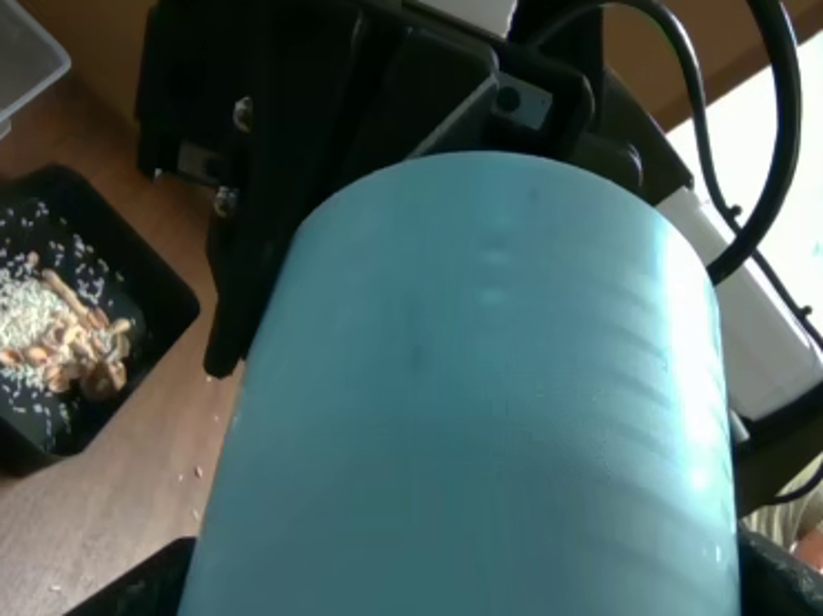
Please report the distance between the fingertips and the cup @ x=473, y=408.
0.031 metres

